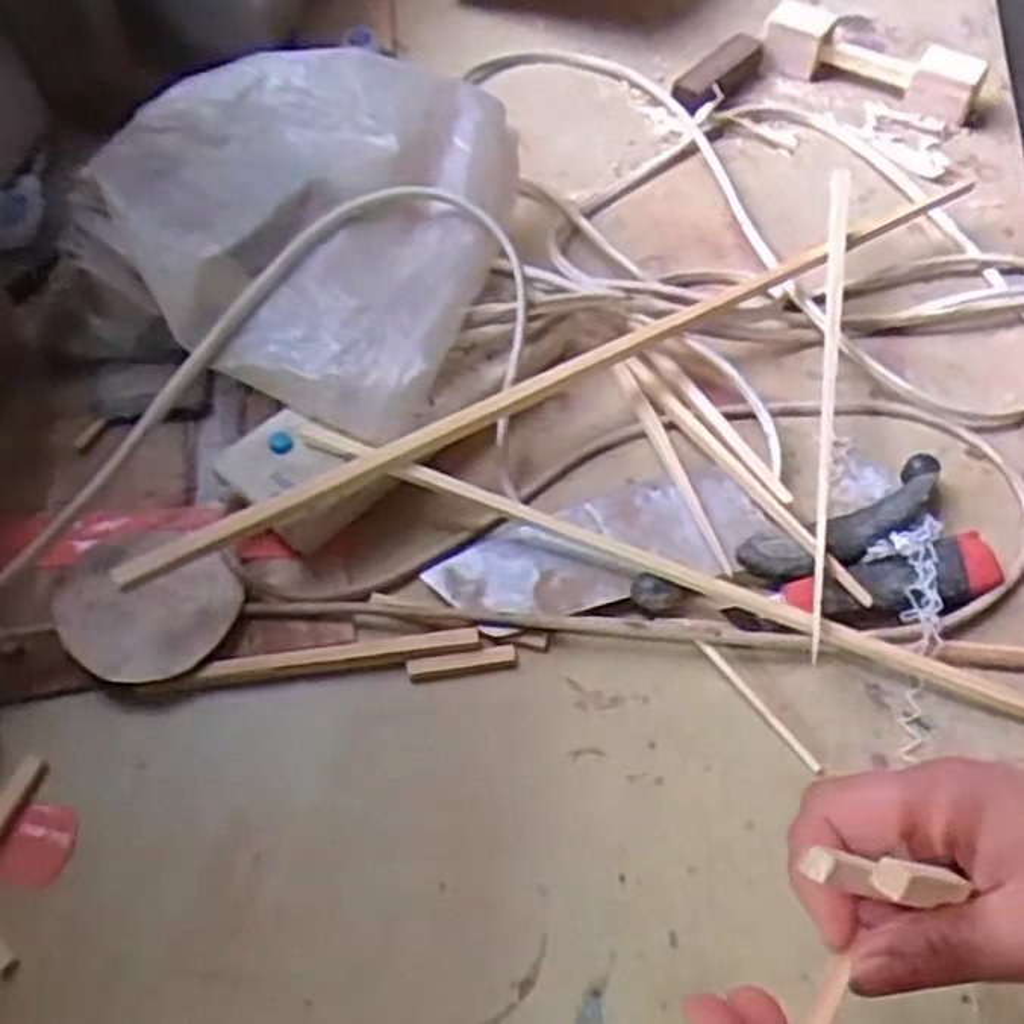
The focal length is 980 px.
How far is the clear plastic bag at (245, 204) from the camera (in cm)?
59.4
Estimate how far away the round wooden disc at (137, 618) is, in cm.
51.5
